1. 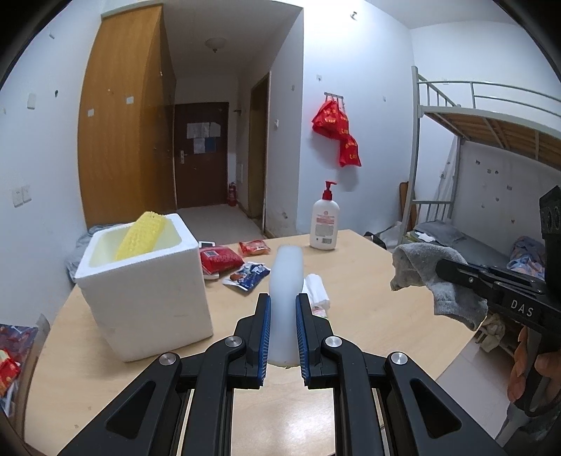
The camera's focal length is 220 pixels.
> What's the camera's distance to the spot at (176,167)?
11.5 ft
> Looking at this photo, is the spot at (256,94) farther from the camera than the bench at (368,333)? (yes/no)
yes
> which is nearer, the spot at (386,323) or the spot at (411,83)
the spot at (386,323)
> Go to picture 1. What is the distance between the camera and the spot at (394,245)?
6.6 ft
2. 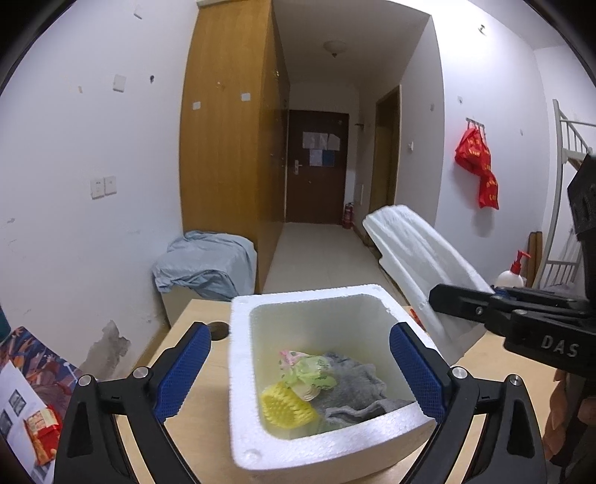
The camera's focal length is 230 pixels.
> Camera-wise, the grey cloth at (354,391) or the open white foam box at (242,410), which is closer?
the open white foam box
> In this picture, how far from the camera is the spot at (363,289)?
0.8 ft
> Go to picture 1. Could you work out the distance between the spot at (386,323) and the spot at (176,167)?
13.5 ft
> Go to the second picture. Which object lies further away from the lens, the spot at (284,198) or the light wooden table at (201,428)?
the spot at (284,198)
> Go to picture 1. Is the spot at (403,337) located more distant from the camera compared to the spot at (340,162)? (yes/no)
no
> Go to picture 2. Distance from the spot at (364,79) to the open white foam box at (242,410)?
12.9 ft
